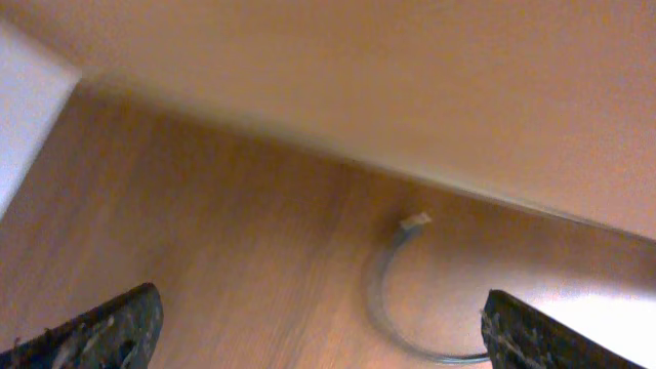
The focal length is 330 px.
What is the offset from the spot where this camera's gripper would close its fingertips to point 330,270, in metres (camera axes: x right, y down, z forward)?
(0.006, 0.060, 0.268)

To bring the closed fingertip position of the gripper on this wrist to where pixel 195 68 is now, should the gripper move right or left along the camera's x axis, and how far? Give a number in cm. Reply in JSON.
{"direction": "left", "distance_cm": 12.0}

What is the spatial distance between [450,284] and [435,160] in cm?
13.1

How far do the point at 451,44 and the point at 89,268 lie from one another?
1.478 ft

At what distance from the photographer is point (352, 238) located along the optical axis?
36.9 cm

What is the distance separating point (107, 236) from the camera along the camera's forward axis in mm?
406

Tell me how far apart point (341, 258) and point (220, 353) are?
0.163 meters

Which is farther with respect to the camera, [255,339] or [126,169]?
[126,169]

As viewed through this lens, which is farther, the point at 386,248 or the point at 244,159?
the point at 244,159

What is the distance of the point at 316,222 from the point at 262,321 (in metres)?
0.120

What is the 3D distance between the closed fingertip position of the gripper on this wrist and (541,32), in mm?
145

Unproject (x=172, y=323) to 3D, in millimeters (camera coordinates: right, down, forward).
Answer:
(-169, 155, 366)

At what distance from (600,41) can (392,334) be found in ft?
0.971

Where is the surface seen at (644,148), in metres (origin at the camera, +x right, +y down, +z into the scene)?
(0.189, -0.021, 0.195)

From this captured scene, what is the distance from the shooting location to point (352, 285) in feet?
1.166

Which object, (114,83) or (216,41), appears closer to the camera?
(216,41)

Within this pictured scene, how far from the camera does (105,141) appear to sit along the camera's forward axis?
0.446 metres

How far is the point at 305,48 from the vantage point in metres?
0.215

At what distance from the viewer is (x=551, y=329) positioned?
2.71 inches

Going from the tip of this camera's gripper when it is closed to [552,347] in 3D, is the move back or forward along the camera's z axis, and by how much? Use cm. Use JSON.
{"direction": "back", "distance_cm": 2.8}

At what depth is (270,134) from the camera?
416 mm

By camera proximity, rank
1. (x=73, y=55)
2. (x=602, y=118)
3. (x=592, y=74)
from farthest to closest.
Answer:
(x=73, y=55) → (x=602, y=118) → (x=592, y=74)

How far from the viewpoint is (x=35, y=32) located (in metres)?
0.389

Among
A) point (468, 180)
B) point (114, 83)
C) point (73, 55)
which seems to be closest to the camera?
point (468, 180)

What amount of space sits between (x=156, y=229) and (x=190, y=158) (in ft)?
0.313

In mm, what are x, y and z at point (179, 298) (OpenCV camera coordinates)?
(-164, 130, 373)

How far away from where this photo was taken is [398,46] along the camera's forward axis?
184 millimetres
